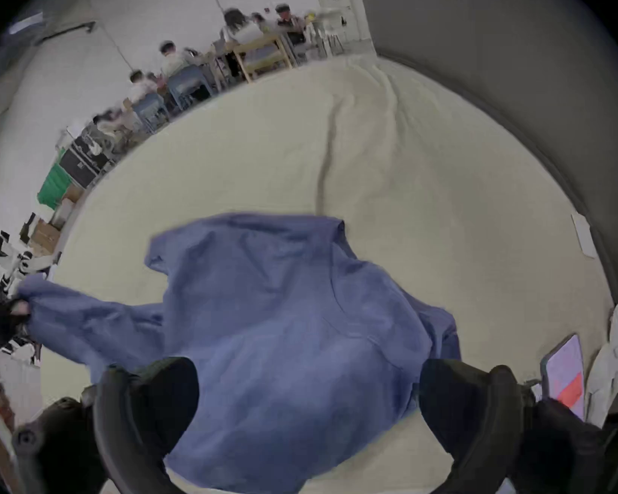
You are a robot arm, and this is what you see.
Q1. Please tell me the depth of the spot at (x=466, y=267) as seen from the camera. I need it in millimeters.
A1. 193mm

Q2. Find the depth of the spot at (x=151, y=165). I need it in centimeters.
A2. 60.8cm

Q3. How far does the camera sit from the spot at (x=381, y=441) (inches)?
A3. 5.2in

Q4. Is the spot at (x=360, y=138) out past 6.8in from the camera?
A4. yes

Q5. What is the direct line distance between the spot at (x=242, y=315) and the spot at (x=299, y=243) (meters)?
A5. 0.103m

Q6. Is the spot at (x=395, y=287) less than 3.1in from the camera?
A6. no

